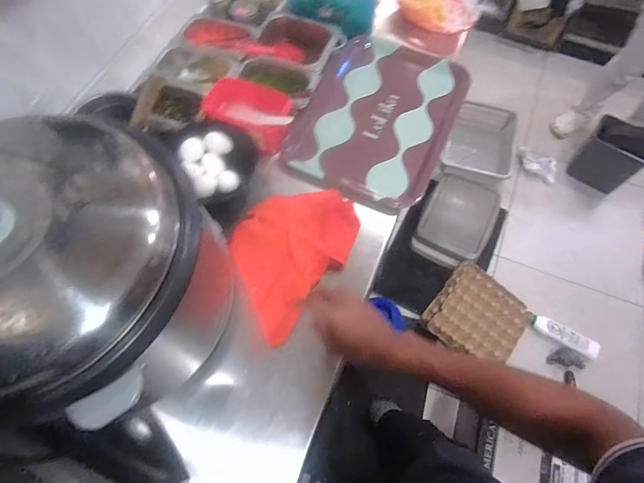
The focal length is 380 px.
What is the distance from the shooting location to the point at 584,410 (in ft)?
1.101

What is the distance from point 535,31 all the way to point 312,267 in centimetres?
196.8

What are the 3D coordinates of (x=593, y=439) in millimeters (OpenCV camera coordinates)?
(248, 181, 322)

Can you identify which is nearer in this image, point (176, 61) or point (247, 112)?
point (247, 112)

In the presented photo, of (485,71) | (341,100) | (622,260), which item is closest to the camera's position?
(341,100)

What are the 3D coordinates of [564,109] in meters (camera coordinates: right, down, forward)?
(1.216, -0.663, 1.786)

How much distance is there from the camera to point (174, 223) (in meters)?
0.461

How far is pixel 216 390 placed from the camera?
66.3cm

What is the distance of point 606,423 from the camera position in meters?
0.322

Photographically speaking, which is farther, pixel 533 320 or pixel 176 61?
pixel 533 320

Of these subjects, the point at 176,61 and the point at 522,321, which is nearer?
the point at 176,61

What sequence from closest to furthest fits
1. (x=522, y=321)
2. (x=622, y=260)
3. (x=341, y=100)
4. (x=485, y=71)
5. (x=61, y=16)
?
1. (x=61, y=16)
2. (x=341, y=100)
3. (x=522, y=321)
4. (x=622, y=260)
5. (x=485, y=71)

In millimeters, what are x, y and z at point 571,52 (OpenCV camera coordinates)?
(1227, -926, 1743)

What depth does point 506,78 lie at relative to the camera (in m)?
1.954

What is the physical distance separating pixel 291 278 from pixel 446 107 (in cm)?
51.9

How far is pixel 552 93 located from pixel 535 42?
294 millimetres

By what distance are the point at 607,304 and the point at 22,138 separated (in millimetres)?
1823

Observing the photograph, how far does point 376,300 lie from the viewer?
119.4cm

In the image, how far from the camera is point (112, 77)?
778 mm

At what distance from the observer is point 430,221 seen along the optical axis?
148.9 cm

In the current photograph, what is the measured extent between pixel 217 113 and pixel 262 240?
0.920ft

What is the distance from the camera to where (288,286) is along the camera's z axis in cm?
67.2

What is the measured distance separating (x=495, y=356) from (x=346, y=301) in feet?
3.153
